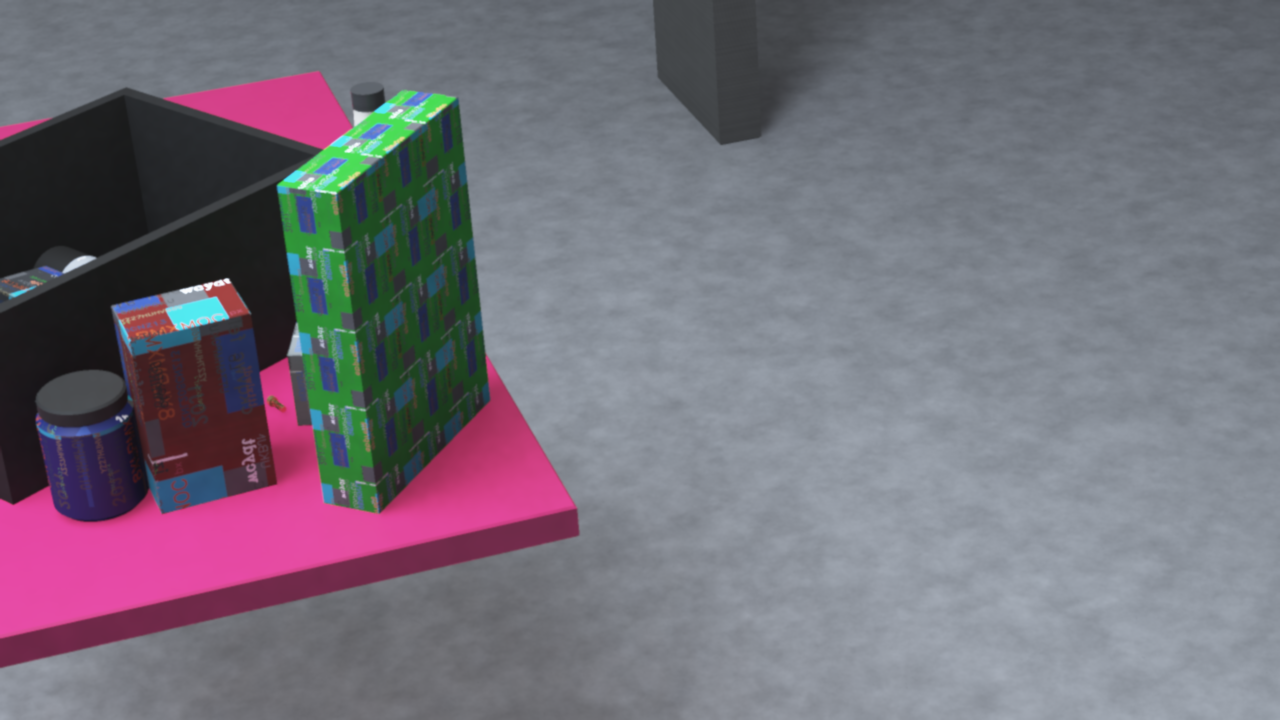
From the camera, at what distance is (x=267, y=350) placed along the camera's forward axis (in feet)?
7.24

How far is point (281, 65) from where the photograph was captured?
210.82 inches

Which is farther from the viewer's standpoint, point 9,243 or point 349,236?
point 9,243

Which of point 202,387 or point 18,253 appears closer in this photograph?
point 202,387

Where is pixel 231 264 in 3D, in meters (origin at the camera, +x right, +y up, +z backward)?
(-0.360, 0.084, -2.145)

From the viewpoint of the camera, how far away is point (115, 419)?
77.36 inches

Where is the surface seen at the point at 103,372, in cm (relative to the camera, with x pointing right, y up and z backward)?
(-44.2, -1.0, -200.1)

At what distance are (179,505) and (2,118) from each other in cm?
338.9

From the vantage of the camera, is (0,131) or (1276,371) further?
(1276,371)

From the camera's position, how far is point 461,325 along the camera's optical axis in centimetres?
206.1

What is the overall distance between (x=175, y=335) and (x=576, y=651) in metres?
1.49

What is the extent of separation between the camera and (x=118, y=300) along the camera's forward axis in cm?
205.7

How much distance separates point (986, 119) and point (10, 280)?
9.637 feet

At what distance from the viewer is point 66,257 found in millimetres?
2301

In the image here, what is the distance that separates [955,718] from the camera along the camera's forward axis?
10.330 feet

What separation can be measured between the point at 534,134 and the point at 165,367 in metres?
3.02

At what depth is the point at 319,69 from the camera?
209.41 inches

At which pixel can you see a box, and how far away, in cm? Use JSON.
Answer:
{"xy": [386, 297], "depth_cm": 193.6}
